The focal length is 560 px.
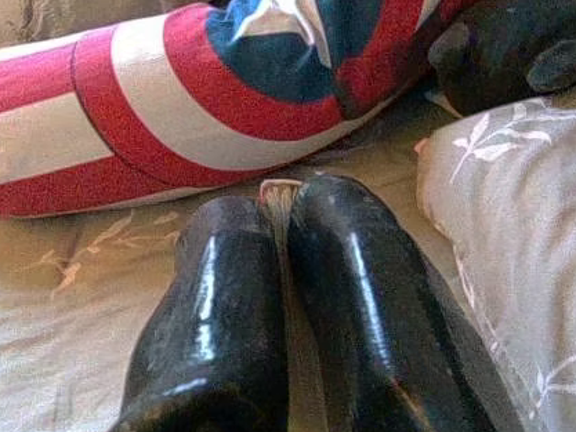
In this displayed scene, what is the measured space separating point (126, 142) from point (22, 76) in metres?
0.139

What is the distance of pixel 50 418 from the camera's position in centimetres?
47.0

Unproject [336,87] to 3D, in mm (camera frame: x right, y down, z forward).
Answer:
(49, -136, 593)

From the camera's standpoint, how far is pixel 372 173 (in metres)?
0.648

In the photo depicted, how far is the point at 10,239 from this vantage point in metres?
0.677

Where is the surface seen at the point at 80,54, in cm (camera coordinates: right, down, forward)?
(-22.3, -17.2, 58.6)

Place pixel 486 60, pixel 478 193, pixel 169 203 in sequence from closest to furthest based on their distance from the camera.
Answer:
pixel 478 193 → pixel 486 60 → pixel 169 203

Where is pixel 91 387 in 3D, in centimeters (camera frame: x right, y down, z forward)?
(-18.1, 15.7, 49.0)

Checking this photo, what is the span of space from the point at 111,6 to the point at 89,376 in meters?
0.807

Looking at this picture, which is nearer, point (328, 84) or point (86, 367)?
point (86, 367)

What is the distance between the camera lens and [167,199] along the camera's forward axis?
2.160 feet

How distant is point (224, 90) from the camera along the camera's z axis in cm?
56.5

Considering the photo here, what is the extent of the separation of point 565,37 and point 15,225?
2.181ft

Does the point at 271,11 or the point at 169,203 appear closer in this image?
the point at 271,11

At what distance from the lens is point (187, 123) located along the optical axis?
1.879ft

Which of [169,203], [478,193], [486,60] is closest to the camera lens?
[478,193]

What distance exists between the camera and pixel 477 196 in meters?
0.492

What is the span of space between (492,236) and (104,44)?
436 millimetres

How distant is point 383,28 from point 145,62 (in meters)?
0.253

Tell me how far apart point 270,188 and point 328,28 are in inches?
20.25

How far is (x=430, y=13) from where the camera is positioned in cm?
60.4

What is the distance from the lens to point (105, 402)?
47.4 centimetres
